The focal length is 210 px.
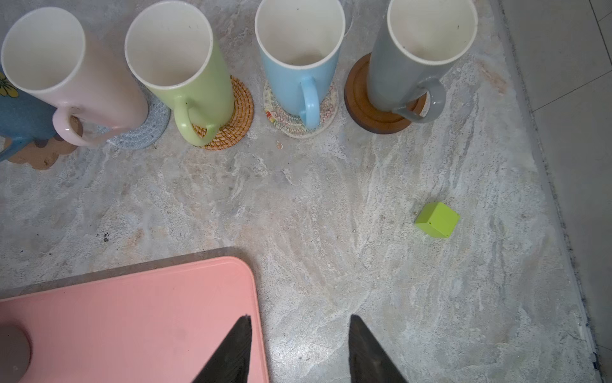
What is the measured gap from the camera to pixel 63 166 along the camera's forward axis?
0.308 metres

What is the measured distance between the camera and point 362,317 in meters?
0.273

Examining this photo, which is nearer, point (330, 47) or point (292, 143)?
point (330, 47)

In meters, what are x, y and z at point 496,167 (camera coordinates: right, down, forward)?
(0.272, -0.045, 0.291)

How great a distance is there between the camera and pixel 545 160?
0.336 metres

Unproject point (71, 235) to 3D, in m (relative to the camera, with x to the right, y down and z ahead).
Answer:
(-0.314, 0.041, 0.299)

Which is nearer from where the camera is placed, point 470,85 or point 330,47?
point 330,47

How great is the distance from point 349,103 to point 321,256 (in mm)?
195

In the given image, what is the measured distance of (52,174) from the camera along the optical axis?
1.010 feet

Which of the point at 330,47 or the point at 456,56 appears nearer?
the point at 456,56

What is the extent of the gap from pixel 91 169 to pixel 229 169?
19.9cm

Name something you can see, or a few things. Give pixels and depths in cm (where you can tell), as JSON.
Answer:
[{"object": "light blue cup", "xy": [298, 66]}, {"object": "grey cup", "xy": [413, 66], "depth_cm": 19.6}, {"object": "small green cube", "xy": [437, 220], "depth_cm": 25.5}]

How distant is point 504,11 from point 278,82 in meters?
0.436

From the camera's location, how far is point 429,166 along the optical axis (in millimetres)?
292

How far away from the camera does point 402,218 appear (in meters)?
0.285

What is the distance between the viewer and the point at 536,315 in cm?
27.0

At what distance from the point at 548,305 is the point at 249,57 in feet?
1.653

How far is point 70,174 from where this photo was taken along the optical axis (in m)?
0.306
